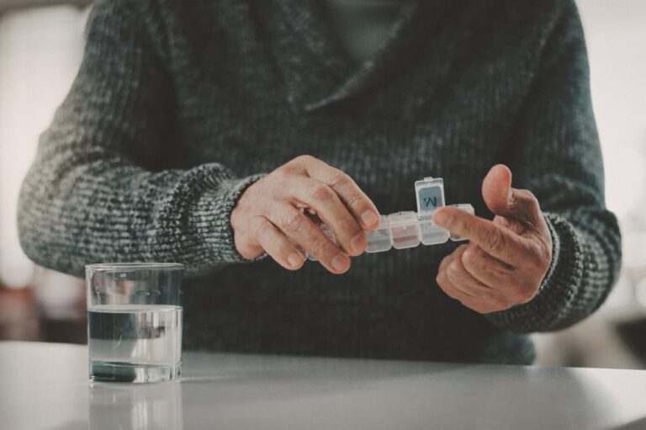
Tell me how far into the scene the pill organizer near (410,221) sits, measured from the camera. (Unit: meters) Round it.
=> 1.00 m
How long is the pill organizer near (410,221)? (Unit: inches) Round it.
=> 5 in
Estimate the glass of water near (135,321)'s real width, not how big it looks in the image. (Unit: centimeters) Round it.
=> 8 cm
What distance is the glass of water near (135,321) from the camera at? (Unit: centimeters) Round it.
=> 98 cm
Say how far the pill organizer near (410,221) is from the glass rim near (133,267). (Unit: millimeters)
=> 230 mm
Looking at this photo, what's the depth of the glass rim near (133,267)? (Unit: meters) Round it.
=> 1.00 m
